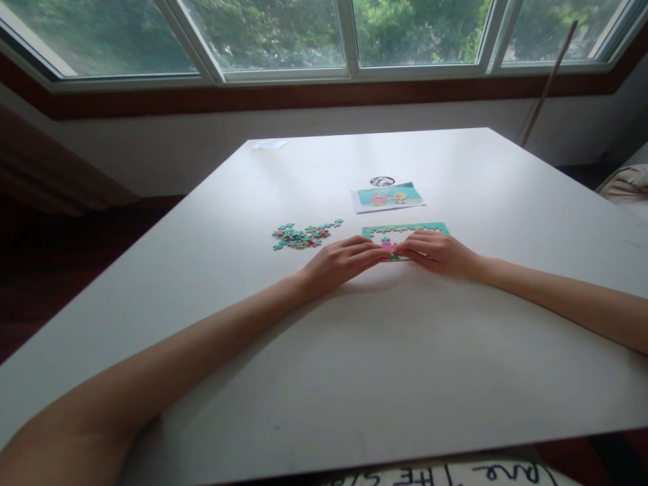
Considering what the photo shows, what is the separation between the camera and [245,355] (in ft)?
0.902

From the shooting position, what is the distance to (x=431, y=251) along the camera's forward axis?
244mm

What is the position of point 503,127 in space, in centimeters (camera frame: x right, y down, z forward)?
(116.0, -102.6, 112.3)

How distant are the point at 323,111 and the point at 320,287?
1.598m

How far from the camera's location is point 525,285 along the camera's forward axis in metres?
0.196

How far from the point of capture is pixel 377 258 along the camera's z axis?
267mm

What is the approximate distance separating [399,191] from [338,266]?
12.26 inches

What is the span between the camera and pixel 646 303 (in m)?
0.132

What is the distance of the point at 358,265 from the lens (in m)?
0.260

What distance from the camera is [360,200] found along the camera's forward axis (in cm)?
45.8

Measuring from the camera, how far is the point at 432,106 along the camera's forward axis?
1.184 m

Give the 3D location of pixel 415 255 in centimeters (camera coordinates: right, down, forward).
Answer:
(11.9, 2.3, 26.2)

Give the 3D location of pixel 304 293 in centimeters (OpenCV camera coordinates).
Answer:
(-1.9, 7.8, 26.8)

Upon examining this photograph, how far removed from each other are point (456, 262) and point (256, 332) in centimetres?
25.4

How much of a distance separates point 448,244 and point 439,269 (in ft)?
0.147

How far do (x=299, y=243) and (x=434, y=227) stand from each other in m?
0.239

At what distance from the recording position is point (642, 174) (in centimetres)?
63.9
